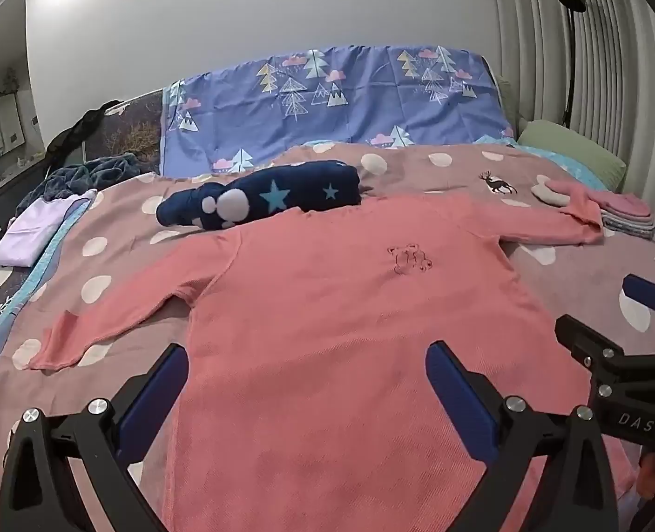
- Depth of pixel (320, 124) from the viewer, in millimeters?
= 979
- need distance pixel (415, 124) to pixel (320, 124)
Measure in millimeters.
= 375
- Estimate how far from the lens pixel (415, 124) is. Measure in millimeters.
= 992
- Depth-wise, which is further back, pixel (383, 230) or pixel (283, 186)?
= pixel (283, 186)
